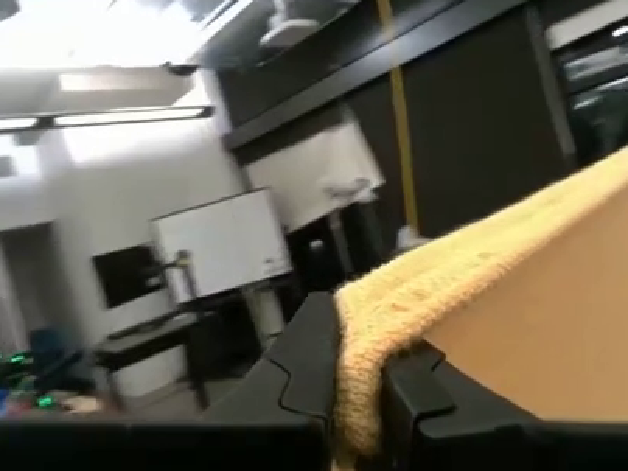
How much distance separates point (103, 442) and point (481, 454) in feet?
0.10

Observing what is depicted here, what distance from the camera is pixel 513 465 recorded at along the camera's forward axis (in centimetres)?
3.7

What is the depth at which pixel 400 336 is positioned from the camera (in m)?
0.08

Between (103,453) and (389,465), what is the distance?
45 mm

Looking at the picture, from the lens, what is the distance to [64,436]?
3.4 centimetres

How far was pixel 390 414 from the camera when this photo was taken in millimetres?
67

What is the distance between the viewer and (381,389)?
7.0cm

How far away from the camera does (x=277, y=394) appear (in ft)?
0.21

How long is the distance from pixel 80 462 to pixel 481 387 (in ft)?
0.16

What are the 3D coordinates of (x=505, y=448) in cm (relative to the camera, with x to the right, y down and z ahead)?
(1.4, 1.6, 3.8)

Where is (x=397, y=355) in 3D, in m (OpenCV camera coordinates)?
(0.012, 0.018, 0.075)

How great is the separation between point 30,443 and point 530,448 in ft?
0.12

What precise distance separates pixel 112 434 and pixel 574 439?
3.2 centimetres

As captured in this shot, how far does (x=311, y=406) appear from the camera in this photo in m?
0.06

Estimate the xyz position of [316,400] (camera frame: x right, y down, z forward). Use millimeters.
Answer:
(0, 20, 62)

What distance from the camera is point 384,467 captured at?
7.0 centimetres

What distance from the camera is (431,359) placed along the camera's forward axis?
7.4 cm
